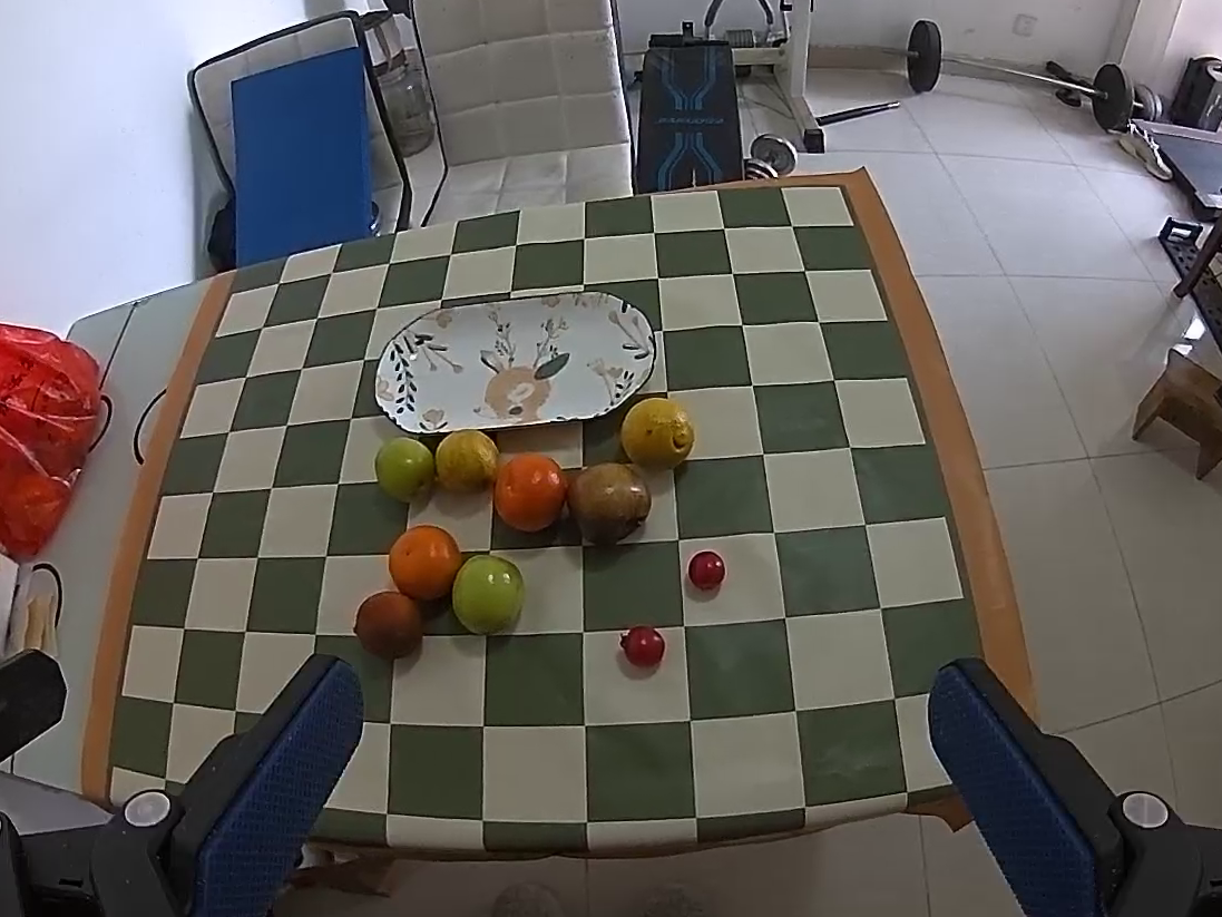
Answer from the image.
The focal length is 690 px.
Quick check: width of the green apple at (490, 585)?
55mm
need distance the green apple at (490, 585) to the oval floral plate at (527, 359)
245mm or so.
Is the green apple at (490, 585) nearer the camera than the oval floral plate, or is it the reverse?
It's the green apple.
